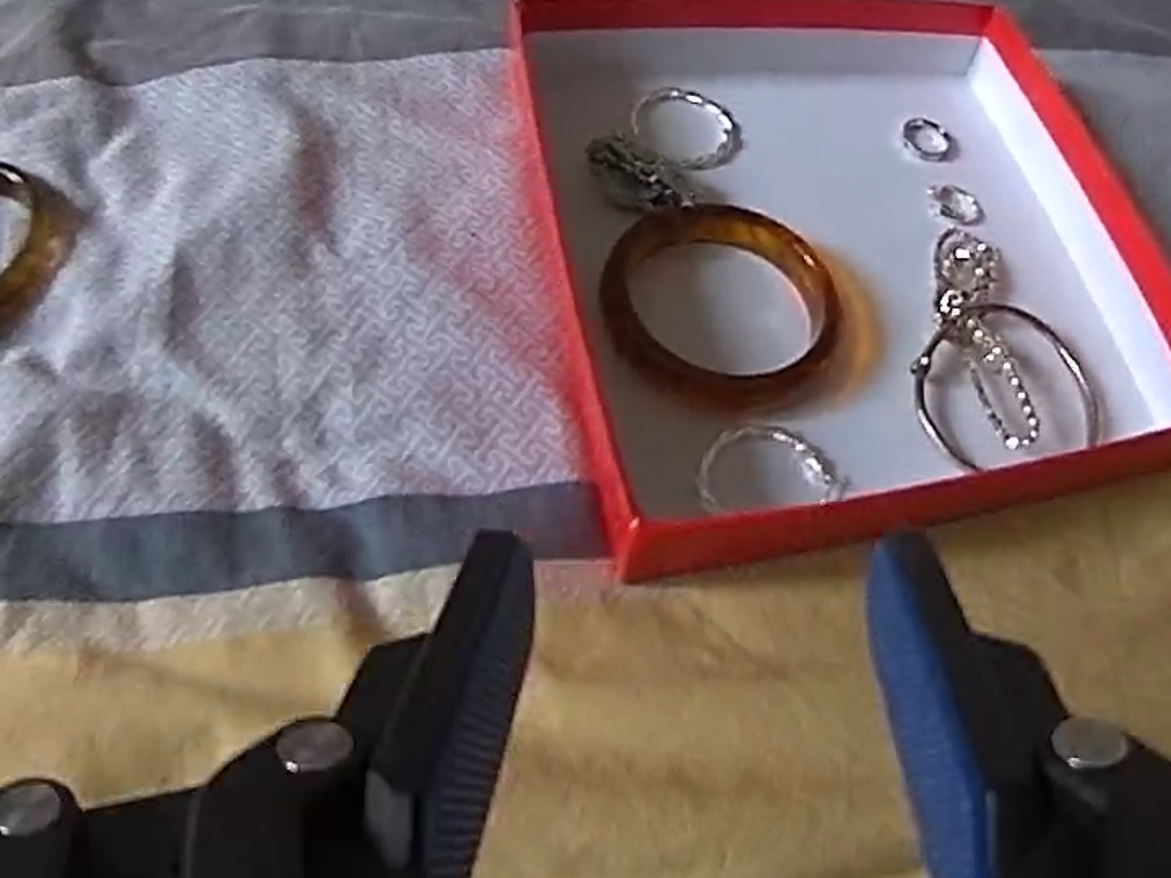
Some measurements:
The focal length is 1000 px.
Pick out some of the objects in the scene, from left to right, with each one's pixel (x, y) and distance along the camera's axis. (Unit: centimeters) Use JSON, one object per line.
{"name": "silver hair clip", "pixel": [627, 172], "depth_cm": 33.8}
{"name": "brown bangle", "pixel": [658, 229], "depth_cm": 32.6}

